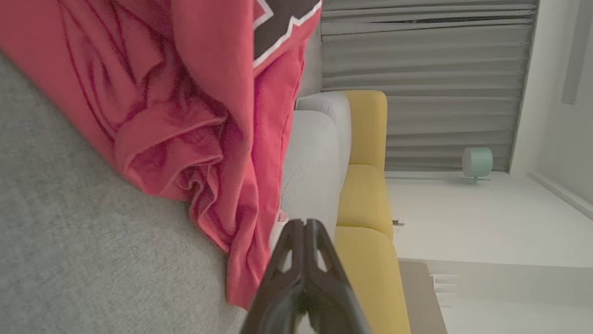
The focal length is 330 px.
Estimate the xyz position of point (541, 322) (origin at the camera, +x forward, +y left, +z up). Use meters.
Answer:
(1.724, -1.397, -0.878)

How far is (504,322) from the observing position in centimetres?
173.9

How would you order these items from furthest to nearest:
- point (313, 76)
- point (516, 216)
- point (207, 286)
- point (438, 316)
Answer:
point (313, 76)
point (516, 216)
point (438, 316)
point (207, 286)

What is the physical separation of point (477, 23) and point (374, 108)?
1.461 metres

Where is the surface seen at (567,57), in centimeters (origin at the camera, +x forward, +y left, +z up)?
(301.7, -248.5, 101.1)

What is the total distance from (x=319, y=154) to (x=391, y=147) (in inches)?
110.93

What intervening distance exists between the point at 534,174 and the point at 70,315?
4066 mm

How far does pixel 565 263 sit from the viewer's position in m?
1.820

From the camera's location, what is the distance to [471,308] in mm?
1870

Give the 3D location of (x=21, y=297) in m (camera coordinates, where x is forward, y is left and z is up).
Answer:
(0.102, 0.090, -0.042)

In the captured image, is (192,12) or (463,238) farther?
(463,238)

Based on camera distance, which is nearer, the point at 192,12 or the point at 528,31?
the point at 192,12

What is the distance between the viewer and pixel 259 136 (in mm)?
224

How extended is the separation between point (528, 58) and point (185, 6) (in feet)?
12.899

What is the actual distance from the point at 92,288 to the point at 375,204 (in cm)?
195.1

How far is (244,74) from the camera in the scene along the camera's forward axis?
0.112 meters

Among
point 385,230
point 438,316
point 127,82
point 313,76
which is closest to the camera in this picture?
point 127,82

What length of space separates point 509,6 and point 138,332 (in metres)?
3.936

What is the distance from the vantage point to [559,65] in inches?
121.96

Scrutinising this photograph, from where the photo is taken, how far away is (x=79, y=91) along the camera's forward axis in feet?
0.379

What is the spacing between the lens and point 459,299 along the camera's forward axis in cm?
193.9

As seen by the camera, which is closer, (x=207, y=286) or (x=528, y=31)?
(x=207, y=286)

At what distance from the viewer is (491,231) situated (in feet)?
7.382
